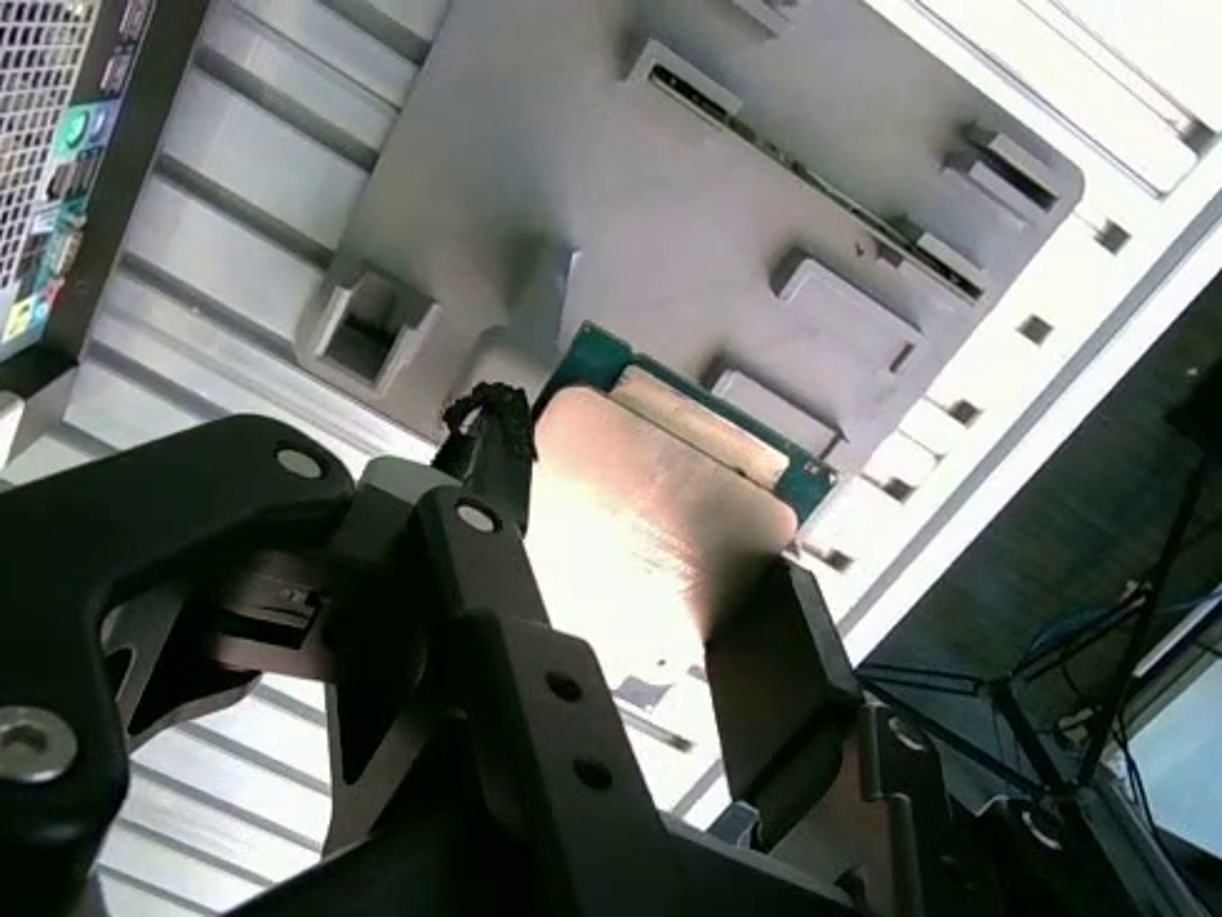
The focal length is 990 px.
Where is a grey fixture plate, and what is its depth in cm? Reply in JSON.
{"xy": [531, 138], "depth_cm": 34.0}
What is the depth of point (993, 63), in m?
0.331
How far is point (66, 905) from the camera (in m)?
0.068
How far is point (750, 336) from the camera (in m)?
0.372
